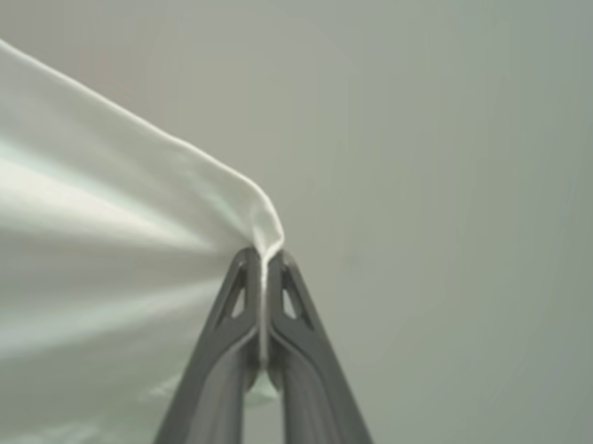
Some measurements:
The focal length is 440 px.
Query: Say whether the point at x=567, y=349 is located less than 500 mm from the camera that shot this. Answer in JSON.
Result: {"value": true}
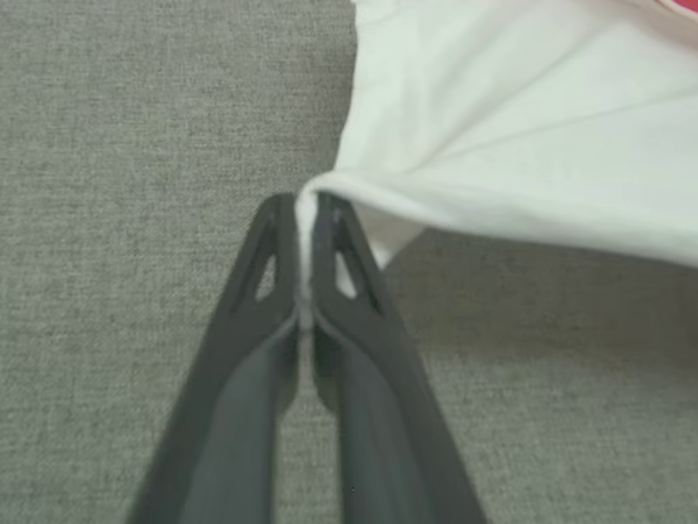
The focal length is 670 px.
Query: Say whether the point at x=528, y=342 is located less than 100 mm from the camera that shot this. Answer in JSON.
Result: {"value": false}
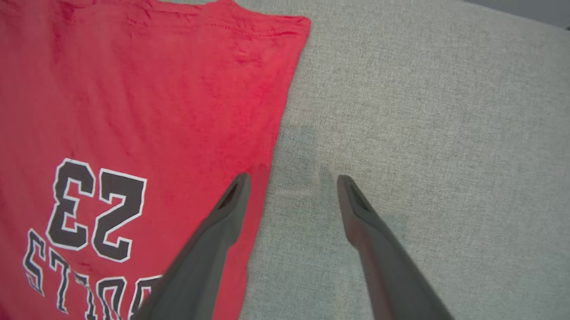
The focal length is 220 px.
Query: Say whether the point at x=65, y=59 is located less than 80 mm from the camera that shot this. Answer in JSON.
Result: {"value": false}
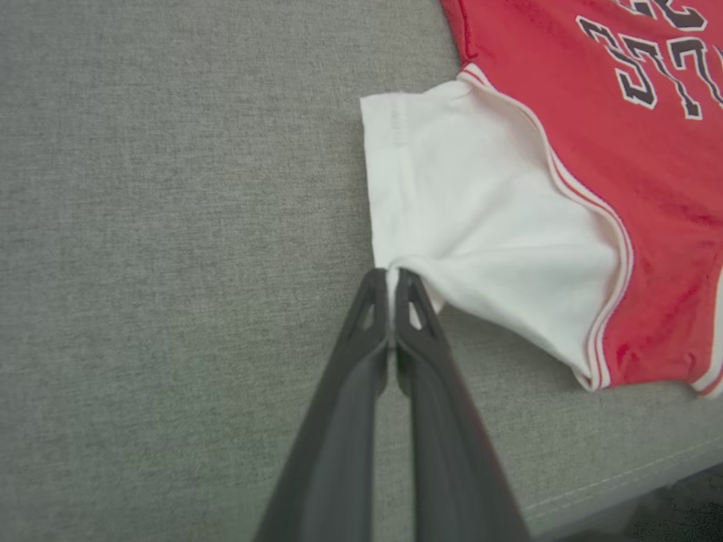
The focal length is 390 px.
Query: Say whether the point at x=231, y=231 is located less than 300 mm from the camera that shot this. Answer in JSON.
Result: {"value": true}
